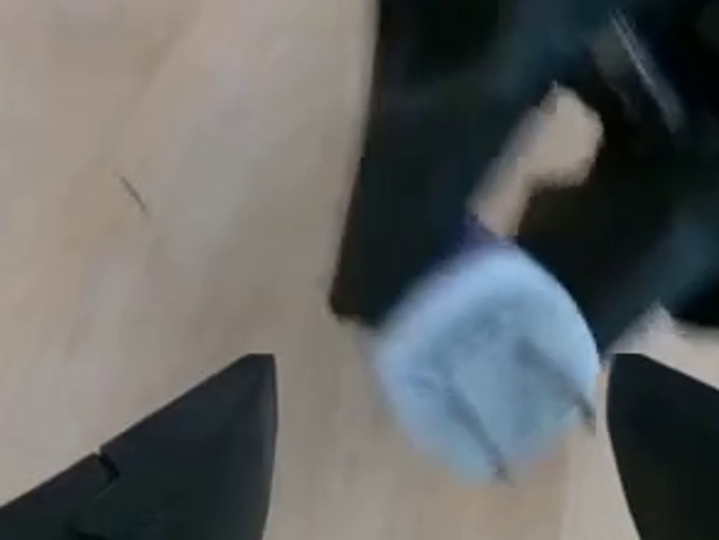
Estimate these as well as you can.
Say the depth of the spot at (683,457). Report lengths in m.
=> 0.085 m
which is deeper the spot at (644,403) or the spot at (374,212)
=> the spot at (374,212)
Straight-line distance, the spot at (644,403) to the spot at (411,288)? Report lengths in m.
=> 0.035 m
